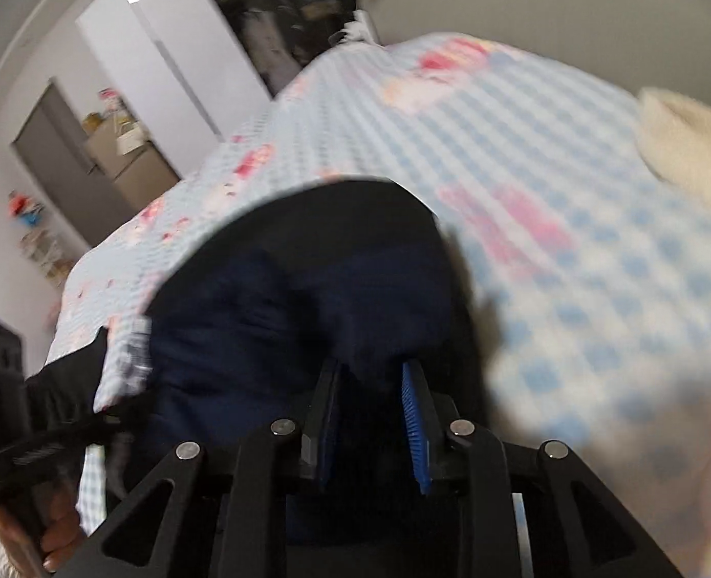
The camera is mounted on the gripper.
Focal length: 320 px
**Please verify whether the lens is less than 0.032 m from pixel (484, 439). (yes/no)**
No

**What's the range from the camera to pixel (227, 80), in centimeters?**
~137.8 cm

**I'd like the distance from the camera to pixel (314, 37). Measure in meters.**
~1.351 m

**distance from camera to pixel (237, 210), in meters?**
~0.593 m

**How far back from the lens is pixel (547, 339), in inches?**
~6.2 in

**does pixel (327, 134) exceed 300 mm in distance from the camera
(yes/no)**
Yes

